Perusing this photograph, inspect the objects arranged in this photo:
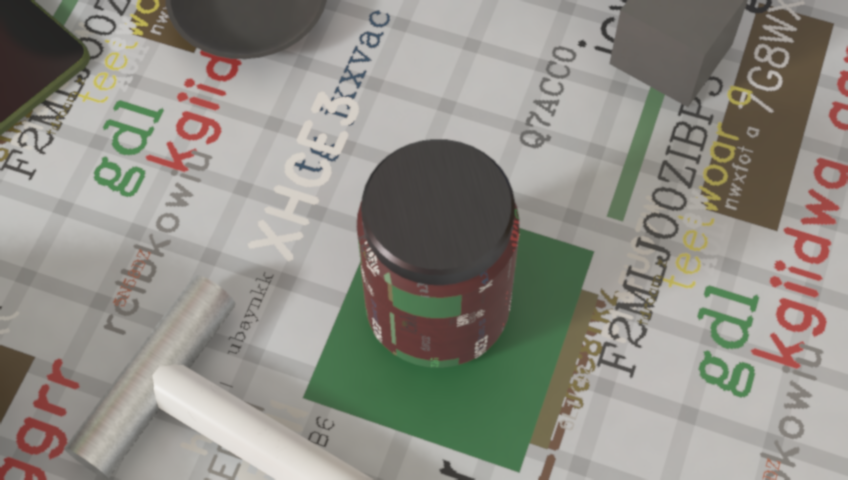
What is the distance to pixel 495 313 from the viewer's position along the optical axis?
2.179 feet

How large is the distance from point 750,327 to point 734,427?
0.06 m

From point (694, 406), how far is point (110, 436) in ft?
0.97

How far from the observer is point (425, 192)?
2.027 feet

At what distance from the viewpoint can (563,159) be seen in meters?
0.76

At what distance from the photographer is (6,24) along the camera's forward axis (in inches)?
31.16

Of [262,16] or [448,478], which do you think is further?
[262,16]

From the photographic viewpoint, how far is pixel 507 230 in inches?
24.01

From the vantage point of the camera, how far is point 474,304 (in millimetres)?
633

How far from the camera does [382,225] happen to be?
0.61m

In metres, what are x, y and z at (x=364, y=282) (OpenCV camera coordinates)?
(-0.029, 0.021, 0.663)

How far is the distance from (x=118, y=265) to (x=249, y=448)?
0.14 metres

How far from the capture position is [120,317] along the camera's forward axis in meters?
0.72

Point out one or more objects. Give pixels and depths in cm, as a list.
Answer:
- hammer [194,401]: 66.8 cm

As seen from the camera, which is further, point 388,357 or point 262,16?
point 262,16

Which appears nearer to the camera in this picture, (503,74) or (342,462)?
(342,462)

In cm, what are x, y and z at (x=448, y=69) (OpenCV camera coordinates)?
(1.4, -10.0, 78.5)

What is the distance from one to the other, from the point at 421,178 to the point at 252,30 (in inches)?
8.70
